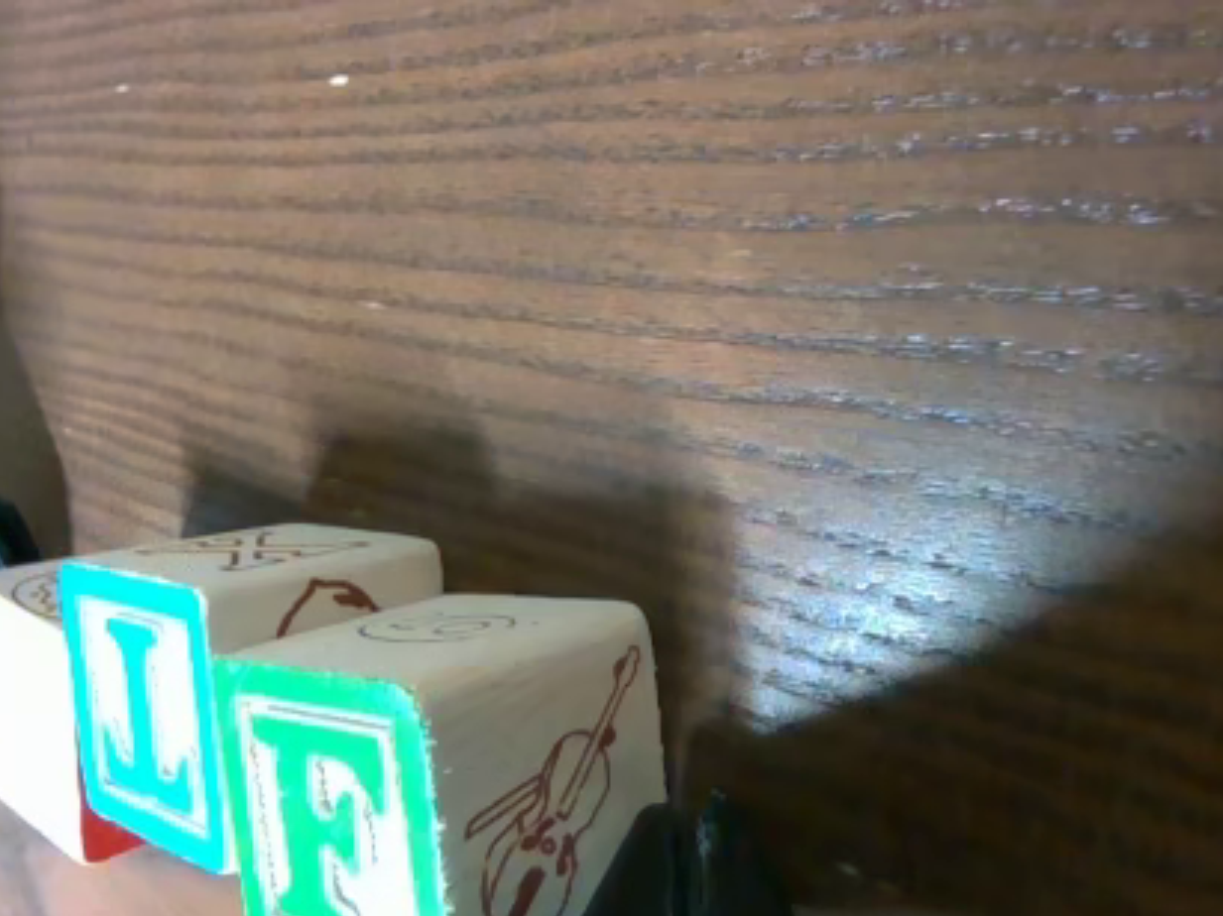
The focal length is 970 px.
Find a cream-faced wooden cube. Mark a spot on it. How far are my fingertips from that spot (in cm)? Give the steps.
Where the fingertips would meet: at (670, 885), depth: about 9.5 cm
Cream-faced wooden cube: at (438, 730), depth: about 7.5 cm
Forward = object depth - fingertip depth = 7.5 - 9.5 = -2.0 cm
Right of the fingertips: about -1.8 cm
Down from the fingertips: about -1.9 cm
Total distance = sqrt(forward^2 + right^2 + down^2) = sqrt((-2.0)^2 + (-1.8)^2 + (-1.9)^2) = 3.3 cm
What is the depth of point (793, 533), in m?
0.087
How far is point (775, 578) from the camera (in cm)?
8.9
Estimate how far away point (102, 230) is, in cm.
14.8
